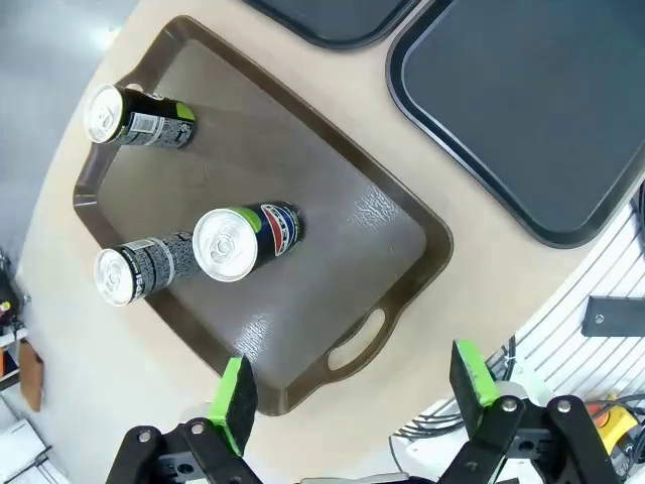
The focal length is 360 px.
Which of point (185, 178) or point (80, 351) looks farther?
point (80, 351)

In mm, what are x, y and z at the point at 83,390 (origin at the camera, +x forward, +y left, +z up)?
(510, 434, -229)

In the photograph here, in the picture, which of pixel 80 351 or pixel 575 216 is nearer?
pixel 575 216

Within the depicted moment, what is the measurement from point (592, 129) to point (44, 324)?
828 mm

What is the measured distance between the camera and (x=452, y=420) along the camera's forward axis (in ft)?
1.58

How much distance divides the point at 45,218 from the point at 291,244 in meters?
0.42

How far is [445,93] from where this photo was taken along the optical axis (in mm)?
300

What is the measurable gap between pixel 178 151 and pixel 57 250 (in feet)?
0.92

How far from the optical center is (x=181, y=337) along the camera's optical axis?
1.284ft

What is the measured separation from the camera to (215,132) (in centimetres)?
35.3

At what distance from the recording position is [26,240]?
0.47m

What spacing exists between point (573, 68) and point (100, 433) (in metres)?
0.88

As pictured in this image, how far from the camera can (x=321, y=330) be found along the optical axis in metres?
0.38

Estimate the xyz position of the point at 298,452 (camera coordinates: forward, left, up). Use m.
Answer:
(0.429, 0.040, -0.249)

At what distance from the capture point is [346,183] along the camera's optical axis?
33.9 cm

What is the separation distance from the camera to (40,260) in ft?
1.52
